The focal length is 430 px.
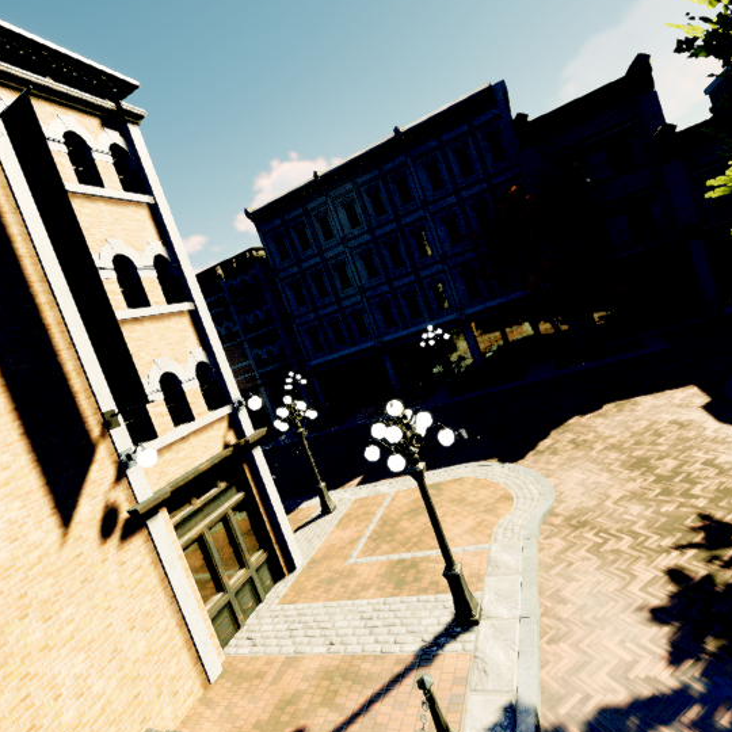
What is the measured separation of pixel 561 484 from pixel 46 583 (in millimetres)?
9890

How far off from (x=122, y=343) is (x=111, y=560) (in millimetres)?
3380

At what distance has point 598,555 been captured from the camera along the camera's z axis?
7.63 m

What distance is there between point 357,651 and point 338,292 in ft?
67.2

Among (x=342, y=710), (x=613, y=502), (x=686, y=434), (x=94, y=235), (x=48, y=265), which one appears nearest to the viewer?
(x=342, y=710)

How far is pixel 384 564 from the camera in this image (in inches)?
373

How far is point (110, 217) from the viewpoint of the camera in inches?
338

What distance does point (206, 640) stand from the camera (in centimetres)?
793

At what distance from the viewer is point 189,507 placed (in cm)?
868

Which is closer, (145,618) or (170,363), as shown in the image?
(145,618)

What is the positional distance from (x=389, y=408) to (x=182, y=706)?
5955 mm

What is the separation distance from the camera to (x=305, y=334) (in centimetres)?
2704

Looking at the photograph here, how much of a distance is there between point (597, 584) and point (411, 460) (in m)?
3.58

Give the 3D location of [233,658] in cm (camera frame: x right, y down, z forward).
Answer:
(-244, 537, 827)

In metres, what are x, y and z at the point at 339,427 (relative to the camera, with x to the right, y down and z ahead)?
(-1.43, 3.27, 23.78)

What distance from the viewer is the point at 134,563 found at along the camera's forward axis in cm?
721

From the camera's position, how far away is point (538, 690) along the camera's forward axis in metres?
5.63

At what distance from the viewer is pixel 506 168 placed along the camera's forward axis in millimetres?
20773

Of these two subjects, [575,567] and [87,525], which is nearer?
[87,525]

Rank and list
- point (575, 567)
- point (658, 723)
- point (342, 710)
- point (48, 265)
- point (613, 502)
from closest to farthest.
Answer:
1. point (658, 723)
2. point (342, 710)
3. point (48, 265)
4. point (575, 567)
5. point (613, 502)

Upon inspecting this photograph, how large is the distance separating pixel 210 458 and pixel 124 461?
1.96 m

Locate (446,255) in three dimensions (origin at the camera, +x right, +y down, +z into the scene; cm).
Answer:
(431, -597, 2292)
